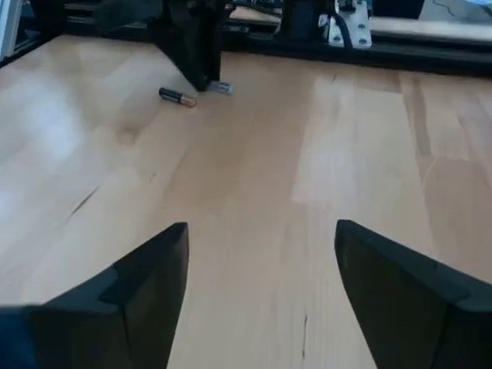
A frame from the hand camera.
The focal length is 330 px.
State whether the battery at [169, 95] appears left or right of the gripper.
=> left
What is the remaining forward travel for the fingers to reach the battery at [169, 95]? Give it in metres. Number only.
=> 0.252
